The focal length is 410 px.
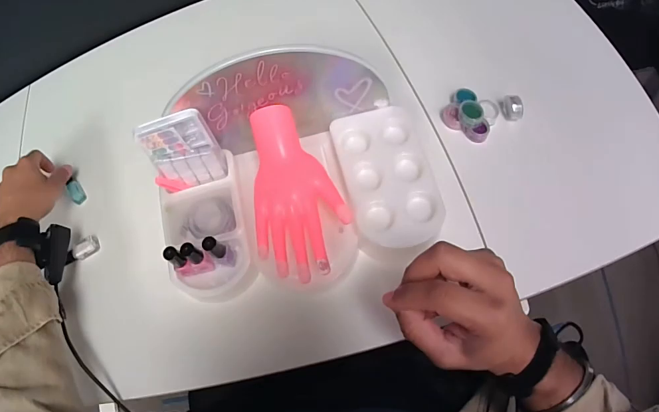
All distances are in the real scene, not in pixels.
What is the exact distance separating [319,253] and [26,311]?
28.4 centimetres

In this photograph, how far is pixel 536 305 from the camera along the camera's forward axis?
1045 mm

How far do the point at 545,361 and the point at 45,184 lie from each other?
559mm

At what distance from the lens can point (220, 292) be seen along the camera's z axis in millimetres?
411

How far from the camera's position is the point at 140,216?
18.16 inches

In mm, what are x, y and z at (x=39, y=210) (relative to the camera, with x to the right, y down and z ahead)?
(-326, -3, 381)

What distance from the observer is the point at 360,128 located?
1.438 ft

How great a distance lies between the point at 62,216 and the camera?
18.07 inches

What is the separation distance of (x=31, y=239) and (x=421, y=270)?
38.6cm

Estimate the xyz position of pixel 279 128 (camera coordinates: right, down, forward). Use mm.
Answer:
(-47, -76, 395)

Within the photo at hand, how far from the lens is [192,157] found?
15.63 inches

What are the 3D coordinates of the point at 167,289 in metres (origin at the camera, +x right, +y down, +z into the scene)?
(-0.178, 0.092, 0.422)

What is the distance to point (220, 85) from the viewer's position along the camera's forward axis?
0.349 m

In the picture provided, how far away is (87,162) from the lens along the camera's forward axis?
506 mm

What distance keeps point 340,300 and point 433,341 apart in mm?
136

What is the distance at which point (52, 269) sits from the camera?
38.1cm

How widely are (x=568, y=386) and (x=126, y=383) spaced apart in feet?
1.481
